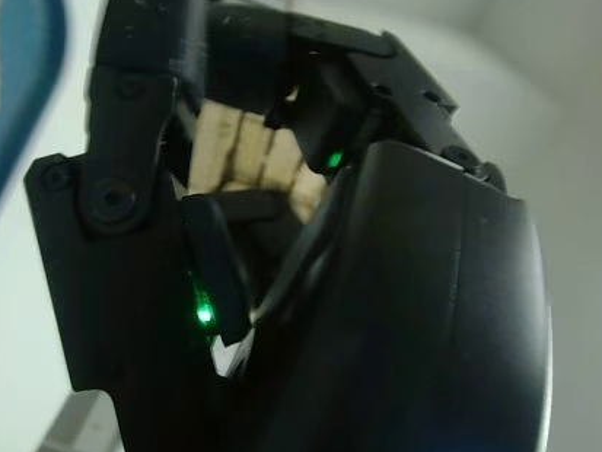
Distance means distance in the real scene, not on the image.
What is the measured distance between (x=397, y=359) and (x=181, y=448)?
0.039 metres

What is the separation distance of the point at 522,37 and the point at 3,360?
4.495 meters

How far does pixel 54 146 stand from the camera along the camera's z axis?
28.4 cm

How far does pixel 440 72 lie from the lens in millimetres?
3676

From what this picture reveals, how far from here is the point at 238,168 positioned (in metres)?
3.719

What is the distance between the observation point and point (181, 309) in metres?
0.074

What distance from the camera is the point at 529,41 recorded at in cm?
389.9

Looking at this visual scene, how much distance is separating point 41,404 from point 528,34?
4.443 m

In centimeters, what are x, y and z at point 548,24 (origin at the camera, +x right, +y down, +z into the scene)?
(191.8, -157.8, 378.2)

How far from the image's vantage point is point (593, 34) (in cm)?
342.8

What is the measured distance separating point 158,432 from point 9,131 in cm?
22.3

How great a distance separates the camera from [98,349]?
7.0cm

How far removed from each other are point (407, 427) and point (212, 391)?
32 mm

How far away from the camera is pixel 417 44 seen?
375.7cm

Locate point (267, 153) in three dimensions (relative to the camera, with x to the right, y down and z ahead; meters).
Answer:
(-0.287, -0.608, 3.713)

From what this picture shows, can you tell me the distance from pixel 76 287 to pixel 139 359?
0.054ft

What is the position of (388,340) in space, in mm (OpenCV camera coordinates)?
(12, 16, 63)

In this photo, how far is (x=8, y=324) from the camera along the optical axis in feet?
1.003
